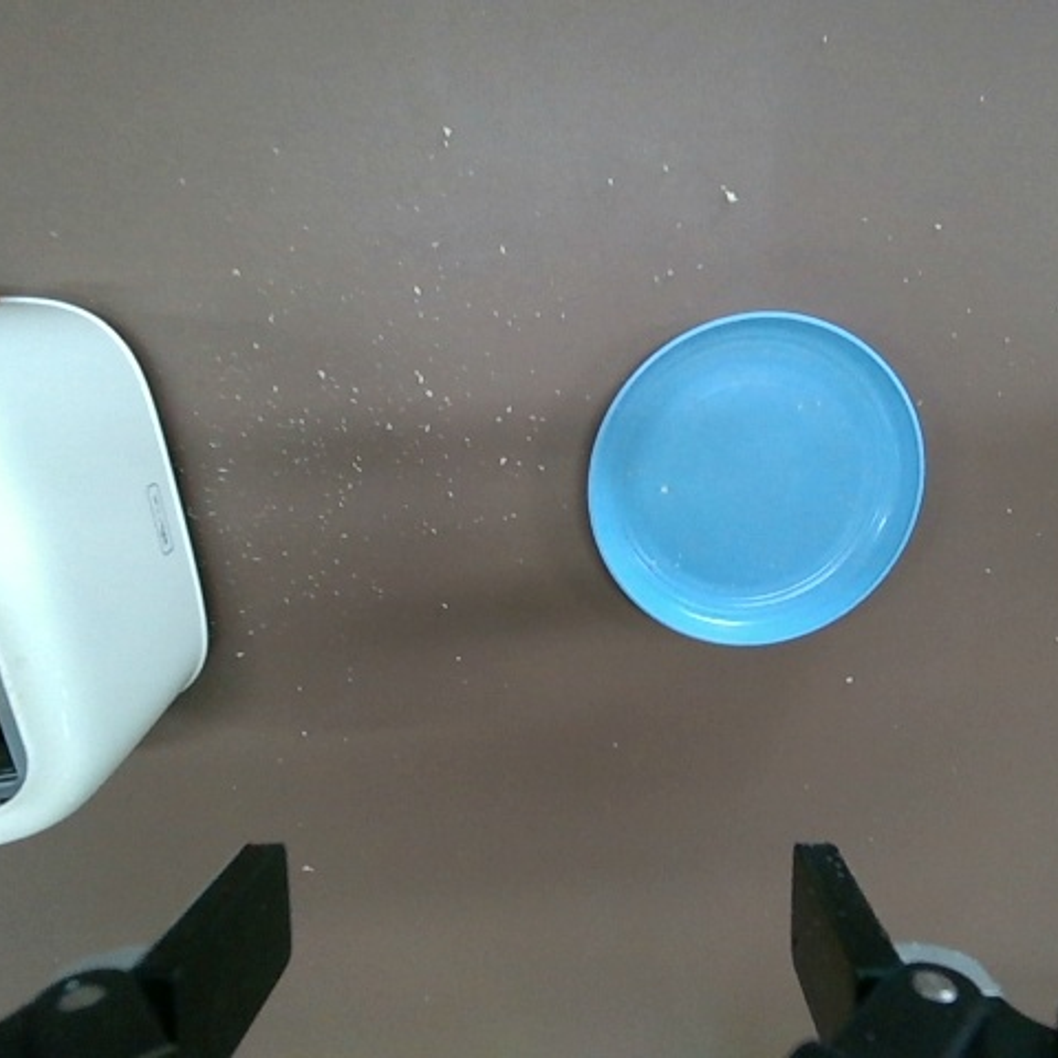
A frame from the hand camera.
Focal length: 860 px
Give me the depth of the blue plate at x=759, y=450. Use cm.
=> 50.7 centimetres
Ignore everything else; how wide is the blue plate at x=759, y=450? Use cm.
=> 19.8 centimetres
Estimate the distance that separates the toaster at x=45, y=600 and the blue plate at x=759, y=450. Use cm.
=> 36.7 centimetres
